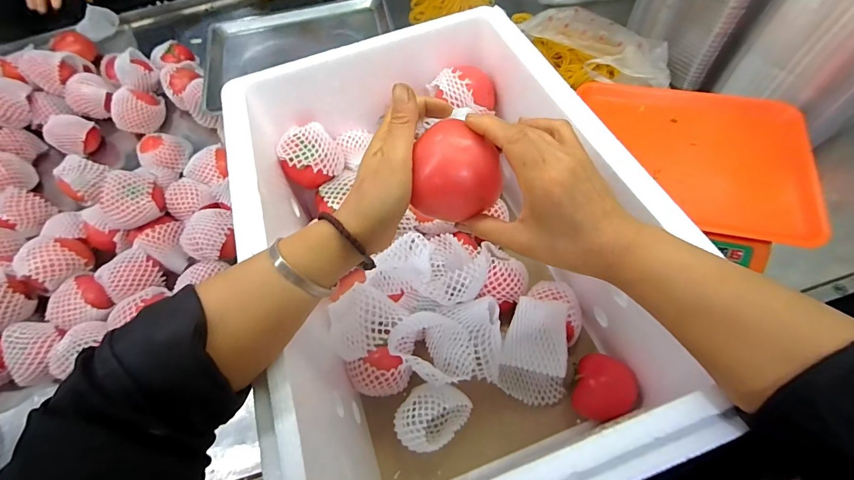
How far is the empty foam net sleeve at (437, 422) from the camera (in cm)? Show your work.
Edge pixels: (455, 387), (407, 447)
Actual size ≈ 8.5 cm
Apparent size = √((455 - 407)² + (447 - 387)²) = 77 px
Focal length ≈ 390 px
Depth = focal length · actual size / apparent size = 390 · 8.5 / 77 = 43.1 cm
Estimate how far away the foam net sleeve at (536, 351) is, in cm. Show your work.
Edge pixels: (542, 301), (528, 404)
Actual size ≈ 12.1 cm
Apparent size = √((542 - 528)² + (404 - 301)²) = 104 px
Depth = focal length · actual size / apparent size = 390 · 12.1 / 104 = 45.4 cm
